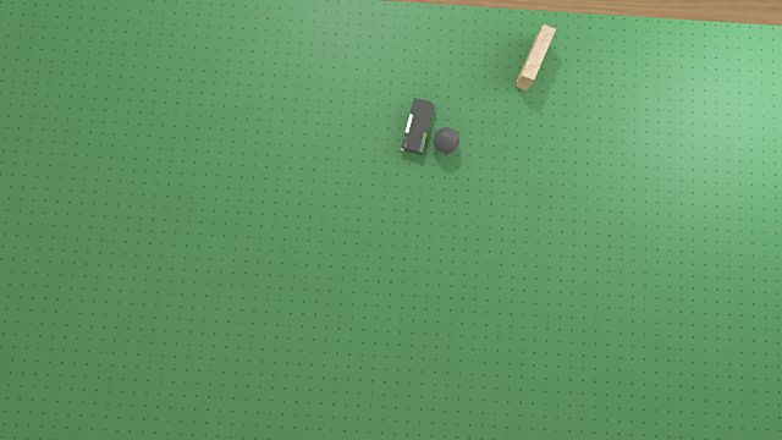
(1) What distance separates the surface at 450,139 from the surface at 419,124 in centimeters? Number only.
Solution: 5.6
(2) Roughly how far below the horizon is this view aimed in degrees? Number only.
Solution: 83
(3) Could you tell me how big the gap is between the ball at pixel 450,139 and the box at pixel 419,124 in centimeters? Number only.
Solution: 1.0
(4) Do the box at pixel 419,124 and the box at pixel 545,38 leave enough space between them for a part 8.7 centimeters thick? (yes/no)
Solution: Yes
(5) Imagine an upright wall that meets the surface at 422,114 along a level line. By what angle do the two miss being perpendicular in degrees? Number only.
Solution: 0
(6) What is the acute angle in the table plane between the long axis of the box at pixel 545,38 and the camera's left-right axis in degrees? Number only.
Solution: 66
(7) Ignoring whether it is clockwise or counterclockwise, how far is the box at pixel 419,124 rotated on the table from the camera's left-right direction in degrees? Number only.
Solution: 75
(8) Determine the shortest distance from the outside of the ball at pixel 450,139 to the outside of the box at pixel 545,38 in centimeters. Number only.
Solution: 12.1
